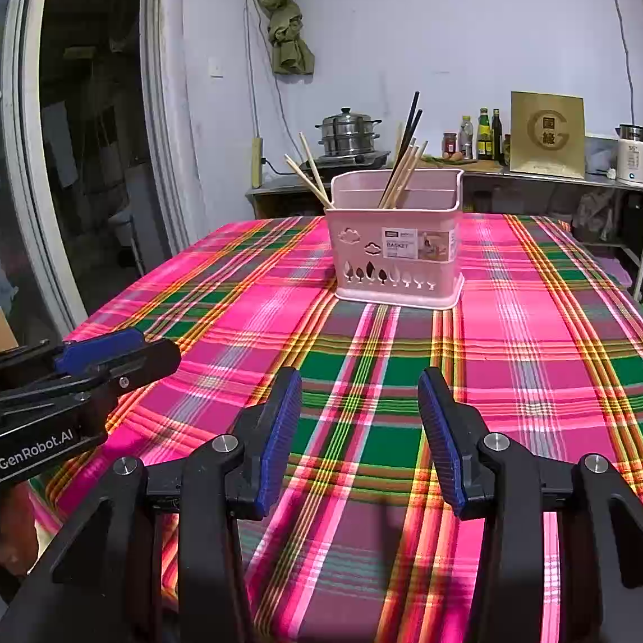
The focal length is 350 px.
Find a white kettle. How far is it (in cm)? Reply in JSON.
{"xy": [634, 155], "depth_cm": 90.4}
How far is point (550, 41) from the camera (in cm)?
114.1
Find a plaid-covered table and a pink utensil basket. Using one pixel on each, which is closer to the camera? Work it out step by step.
Plaid-covered table: pixel (555, 362), depth ≈ 26.5 cm
Pink utensil basket: pixel (398, 261), depth ≈ 36.9 cm
Compare the depths: 26.5 < 36.9
Closer to the camera: plaid-covered table
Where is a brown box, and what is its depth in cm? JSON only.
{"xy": [548, 134], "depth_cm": 101.8}
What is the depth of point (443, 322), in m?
0.344
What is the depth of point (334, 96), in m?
1.630
